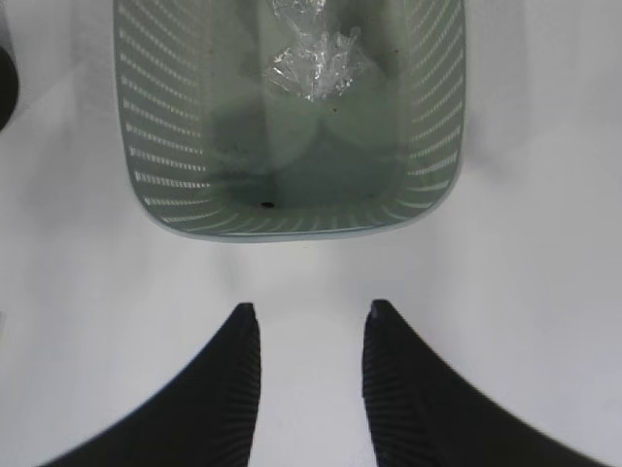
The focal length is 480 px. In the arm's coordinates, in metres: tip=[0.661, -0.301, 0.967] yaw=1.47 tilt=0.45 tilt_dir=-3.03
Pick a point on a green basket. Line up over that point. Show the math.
Green basket: pixel (236, 160)
Where the gripper would land: (331, 259)
Error right in the image: about -0.059 m
Error up in the image: about 0.061 m
Image right, in the arm's axes = (cos(yaw), sin(yaw)) = (cos(1.47), sin(1.47)) = (0.101, 0.995)
Image up, in the arm's axes = (-sin(yaw), cos(yaw)) = (-0.995, 0.101)
Move = error right * image right + error up * image up = -0.059 * (0.101, 0.995) + 0.061 * (-0.995, 0.101) = (-0.067, -0.053) m
Goal = tip + move = (0.661, -0.301) + (-0.067, -0.053) = (0.594, -0.354) m
Length of the move = sqrt((-0.067)^2 + (-0.053)^2) = 0.085 m
Lined up before the move (within 0.02 m)? 0.085 >= 0.02, so no
